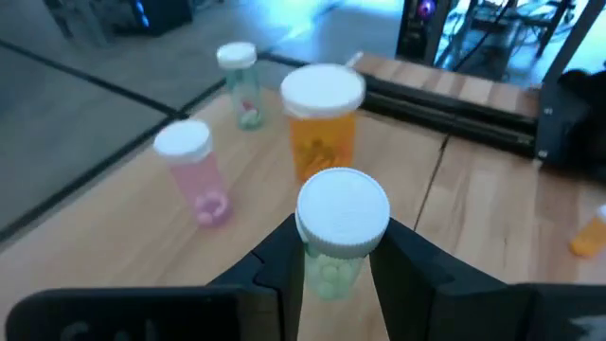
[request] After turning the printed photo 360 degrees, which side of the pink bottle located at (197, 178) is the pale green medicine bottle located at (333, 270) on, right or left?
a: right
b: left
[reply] a
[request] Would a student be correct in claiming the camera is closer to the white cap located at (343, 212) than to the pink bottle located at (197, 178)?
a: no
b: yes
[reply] b
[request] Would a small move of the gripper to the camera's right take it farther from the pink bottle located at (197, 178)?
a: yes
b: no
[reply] a
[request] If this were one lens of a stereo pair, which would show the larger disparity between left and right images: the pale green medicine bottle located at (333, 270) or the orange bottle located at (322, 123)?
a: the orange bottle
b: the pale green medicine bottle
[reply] b
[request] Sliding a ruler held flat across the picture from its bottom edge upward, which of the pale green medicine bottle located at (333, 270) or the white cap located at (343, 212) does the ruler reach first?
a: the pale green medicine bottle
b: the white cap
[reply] a
